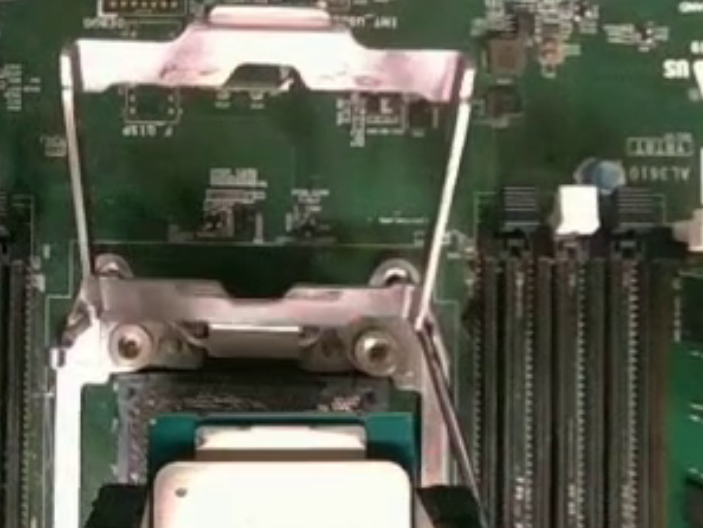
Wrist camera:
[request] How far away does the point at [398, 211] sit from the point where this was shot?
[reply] Approx. 18.7 cm
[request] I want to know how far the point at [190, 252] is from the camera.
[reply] Approx. 18.2 cm
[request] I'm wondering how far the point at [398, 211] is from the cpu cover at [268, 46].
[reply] Approx. 6.1 cm
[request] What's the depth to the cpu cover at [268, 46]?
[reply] Approx. 13.3 cm
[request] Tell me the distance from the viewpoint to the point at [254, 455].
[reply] Approx. 16.2 cm
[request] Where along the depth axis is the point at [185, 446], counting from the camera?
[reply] Approx. 16.1 cm
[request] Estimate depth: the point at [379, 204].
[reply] Approx. 18.6 cm
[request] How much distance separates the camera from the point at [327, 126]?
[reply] Approx. 18.4 cm
